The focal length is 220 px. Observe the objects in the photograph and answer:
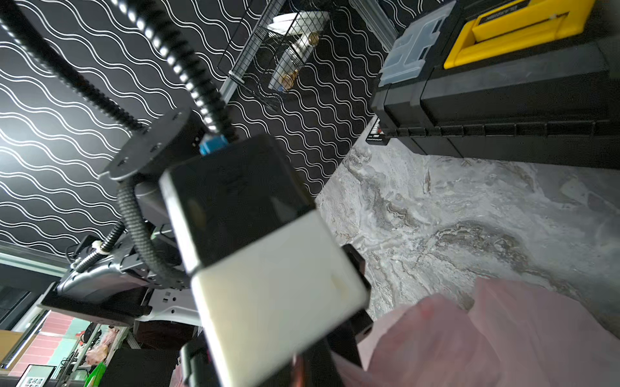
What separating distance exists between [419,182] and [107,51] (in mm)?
708

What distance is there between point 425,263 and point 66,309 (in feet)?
1.725

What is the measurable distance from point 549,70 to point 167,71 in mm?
644

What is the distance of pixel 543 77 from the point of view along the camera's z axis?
0.207 metres

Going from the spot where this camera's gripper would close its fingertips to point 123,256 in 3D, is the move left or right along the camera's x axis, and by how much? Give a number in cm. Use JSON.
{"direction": "left", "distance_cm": 19.6}

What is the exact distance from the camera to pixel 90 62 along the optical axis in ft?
1.498

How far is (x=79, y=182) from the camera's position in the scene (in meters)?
0.531

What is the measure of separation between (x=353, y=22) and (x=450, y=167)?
472 millimetres

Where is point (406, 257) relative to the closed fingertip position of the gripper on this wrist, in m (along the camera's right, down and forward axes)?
(0.198, 0.069, 0.311)

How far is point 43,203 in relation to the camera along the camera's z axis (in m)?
0.524

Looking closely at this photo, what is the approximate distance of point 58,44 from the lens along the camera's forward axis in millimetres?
431

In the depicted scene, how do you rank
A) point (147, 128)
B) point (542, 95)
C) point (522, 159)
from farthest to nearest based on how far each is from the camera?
point (522, 159) → point (542, 95) → point (147, 128)

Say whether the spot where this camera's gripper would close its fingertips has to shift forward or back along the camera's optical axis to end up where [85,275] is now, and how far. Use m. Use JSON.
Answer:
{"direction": "forward", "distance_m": 0.163}

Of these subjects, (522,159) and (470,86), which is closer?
(470,86)

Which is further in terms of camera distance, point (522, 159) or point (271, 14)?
point (271, 14)

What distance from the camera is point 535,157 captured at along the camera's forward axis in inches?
11.74

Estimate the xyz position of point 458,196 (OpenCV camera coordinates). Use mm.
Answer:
(279, 11, 382)

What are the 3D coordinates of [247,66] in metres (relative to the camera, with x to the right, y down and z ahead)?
(-0.132, -0.286, 0.541)

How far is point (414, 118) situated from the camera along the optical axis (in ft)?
1.192

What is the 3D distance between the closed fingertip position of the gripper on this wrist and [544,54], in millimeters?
304

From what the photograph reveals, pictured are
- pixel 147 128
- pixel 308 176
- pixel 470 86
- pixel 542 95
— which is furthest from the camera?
pixel 308 176

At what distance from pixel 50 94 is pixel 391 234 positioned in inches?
30.13

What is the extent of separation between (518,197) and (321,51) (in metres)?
0.547

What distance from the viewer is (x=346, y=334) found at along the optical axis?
0.235ft

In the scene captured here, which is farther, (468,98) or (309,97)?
(309,97)

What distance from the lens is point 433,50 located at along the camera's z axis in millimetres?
321

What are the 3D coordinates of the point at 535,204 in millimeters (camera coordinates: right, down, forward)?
(326, 20, 300)
